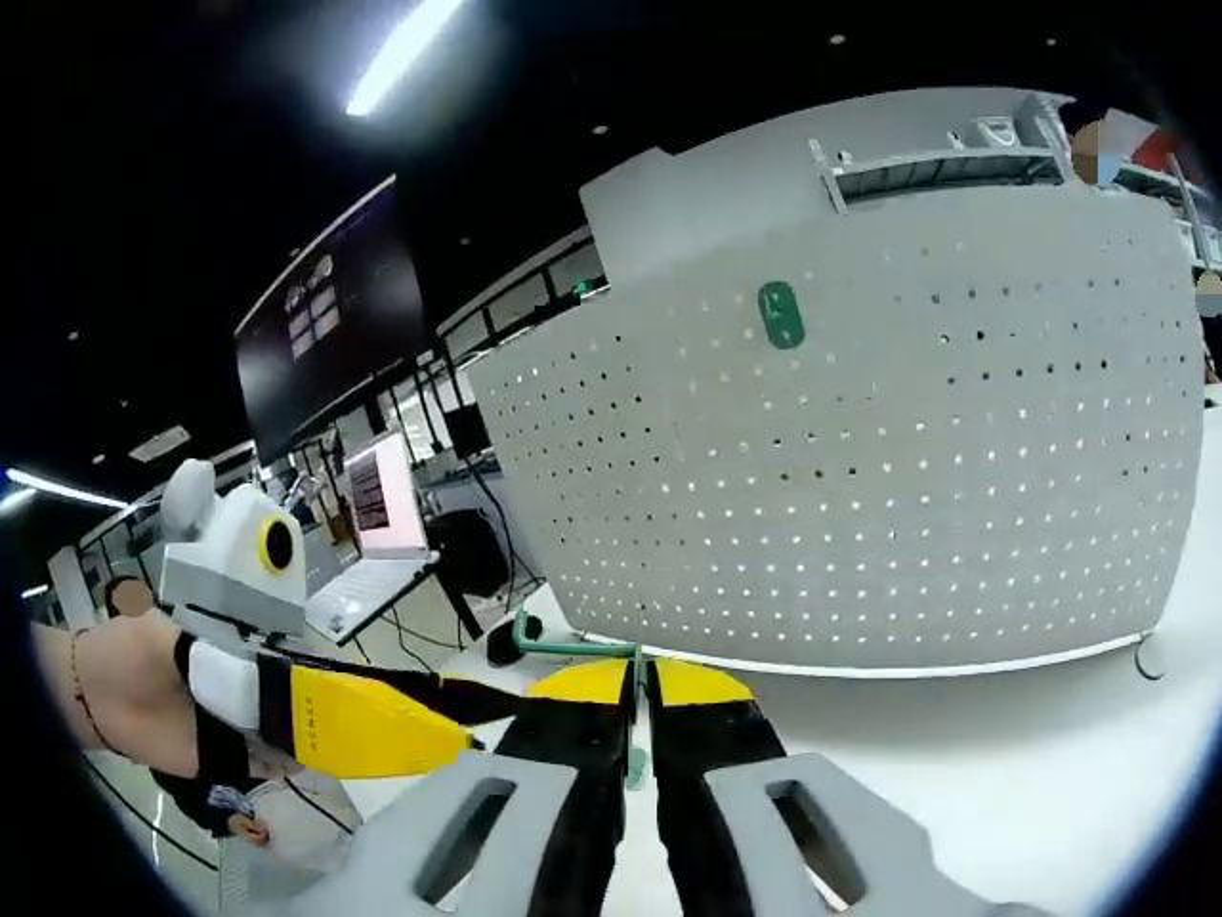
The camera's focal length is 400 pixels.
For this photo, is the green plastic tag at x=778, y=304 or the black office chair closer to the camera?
the green plastic tag
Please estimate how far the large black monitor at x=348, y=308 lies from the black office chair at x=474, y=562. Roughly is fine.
89 inches
